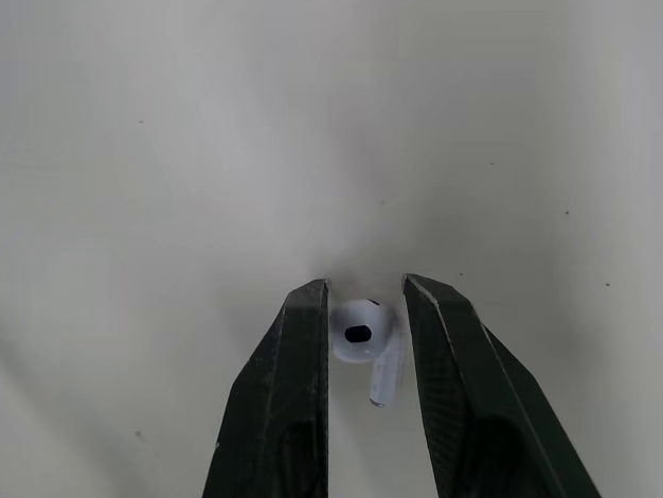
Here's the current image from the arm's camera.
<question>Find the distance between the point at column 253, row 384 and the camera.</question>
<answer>approx. 66 mm</answer>
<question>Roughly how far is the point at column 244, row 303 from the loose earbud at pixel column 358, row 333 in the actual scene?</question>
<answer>approx. 32 mm</answer>
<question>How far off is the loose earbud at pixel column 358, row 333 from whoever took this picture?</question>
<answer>approx. 110 mm</answer>
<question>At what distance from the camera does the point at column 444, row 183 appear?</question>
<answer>approx. 103 mm</answer>
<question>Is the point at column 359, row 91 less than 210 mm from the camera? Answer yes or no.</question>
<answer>yes</answer>
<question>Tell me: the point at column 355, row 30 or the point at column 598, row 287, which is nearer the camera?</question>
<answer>the point at column 355, row 30</answer>
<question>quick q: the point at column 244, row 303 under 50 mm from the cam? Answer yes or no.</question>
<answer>no</answer>
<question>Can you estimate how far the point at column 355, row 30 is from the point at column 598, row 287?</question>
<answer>approx. 93 mm</answer>
